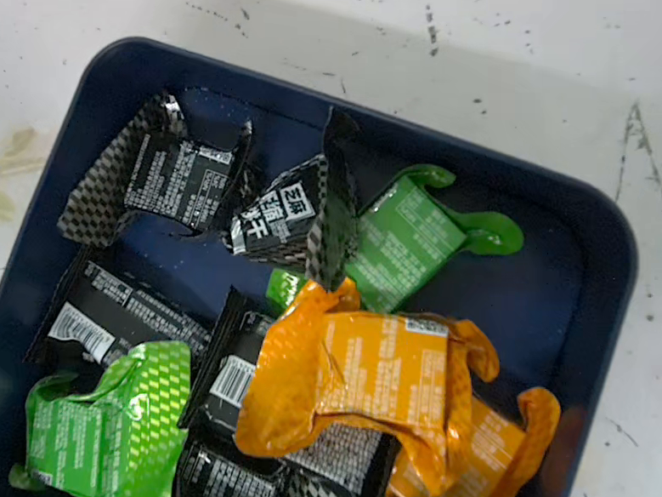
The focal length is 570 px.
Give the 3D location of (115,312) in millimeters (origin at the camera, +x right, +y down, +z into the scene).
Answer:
(-87, 24, 222)

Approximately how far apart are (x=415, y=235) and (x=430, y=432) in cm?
6.2

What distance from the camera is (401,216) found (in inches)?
8.20

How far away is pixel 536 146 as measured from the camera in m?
0.227

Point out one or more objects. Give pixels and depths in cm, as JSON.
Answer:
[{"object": "storage box", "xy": [549, 286], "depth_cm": 22.0}, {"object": "cookies", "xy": [373, 383], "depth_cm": 18.6}]

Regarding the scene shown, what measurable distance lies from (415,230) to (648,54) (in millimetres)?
107

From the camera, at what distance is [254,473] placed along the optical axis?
21.0 cm

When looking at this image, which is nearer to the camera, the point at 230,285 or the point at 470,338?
the point at 470,338

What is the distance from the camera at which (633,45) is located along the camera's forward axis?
0.737ft

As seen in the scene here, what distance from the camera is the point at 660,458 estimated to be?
214 millimetres

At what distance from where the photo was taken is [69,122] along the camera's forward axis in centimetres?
19.1

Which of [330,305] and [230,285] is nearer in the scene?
[330,305]

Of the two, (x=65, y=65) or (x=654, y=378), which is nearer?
(x=654, y=378)

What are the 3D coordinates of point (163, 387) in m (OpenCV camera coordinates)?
(-0.065, 0.049, 0.214)

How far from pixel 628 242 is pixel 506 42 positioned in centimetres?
10.1

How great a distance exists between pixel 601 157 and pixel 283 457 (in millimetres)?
153

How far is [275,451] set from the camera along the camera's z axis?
18.9 cm

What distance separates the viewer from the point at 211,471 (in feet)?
0.694
